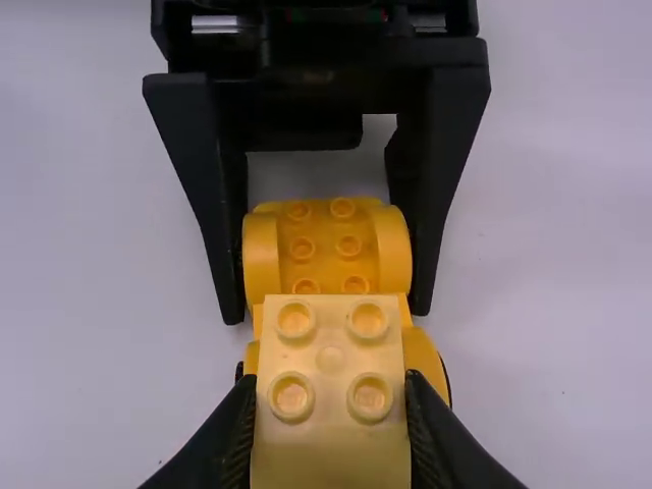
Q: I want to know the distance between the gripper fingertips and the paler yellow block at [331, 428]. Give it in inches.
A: The gap is 0.6 inches.
